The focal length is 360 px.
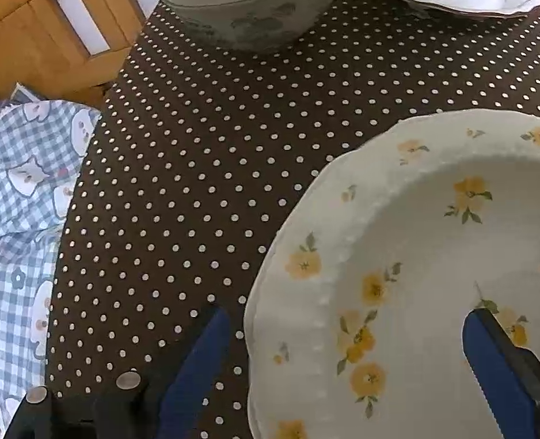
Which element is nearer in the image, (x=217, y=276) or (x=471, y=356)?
(x=471, y=356)

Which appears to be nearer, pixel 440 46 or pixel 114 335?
pixel 114 335

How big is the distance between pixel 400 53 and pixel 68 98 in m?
0.782

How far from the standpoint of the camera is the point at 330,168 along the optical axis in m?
0.140

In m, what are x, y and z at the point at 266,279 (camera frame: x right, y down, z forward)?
(-0.001, 0.021, 0.127)

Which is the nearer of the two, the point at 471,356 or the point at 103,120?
the point at 471,356

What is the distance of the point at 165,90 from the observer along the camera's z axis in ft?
0.790

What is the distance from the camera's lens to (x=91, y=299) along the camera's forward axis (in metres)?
0.183

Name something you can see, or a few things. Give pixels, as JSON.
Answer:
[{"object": "wooden chair", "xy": [41, 2]}]

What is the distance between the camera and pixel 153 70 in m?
0.255

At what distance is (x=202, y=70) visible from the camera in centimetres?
24.3

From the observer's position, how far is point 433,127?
0.442 ft

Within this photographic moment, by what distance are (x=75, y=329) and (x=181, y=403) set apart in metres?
0.138

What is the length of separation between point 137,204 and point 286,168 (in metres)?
0.092

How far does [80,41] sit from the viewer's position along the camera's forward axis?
587 mm

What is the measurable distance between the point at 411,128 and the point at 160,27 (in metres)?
0.260

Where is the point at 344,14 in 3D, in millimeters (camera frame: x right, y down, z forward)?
(52, -162, 240)

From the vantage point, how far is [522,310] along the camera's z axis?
119 millimetres
